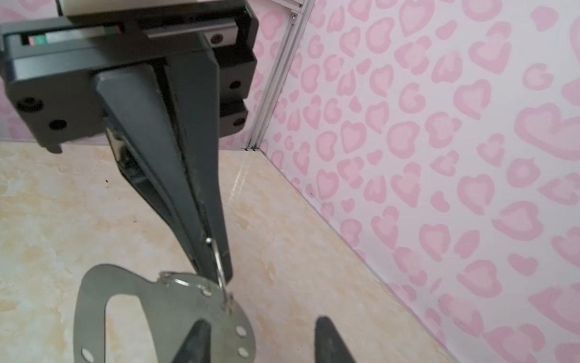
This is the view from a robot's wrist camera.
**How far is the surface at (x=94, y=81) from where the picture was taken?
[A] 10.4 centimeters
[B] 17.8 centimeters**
[A]

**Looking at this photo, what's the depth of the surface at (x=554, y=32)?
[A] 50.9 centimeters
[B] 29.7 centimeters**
[A]

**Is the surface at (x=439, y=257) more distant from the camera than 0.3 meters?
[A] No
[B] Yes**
[B]

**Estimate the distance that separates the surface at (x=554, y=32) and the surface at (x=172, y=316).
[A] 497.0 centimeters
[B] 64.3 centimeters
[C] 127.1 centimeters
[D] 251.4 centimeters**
[B]

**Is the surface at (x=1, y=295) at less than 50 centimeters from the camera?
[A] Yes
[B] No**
[A]

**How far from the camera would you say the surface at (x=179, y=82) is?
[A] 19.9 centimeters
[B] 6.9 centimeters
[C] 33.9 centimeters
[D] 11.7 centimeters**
[D]

